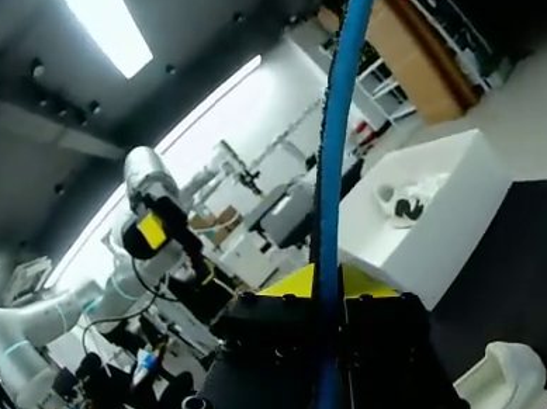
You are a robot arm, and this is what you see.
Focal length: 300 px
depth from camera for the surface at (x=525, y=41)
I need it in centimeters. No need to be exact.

It's roughly 227 cm from the lens.

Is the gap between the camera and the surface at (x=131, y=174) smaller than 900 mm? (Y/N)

Y

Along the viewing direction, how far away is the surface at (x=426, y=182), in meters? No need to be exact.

It's 0.58 m away.

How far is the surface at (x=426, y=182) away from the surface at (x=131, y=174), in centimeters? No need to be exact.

That's roughly 60 cm.

